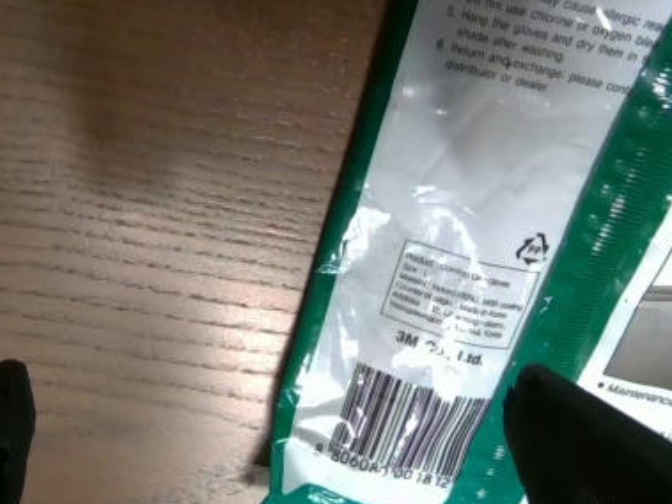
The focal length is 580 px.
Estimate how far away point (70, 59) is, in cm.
13.2
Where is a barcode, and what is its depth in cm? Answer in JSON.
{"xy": [406, 428], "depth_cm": 15.2}
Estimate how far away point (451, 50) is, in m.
0.12
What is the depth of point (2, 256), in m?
0.15
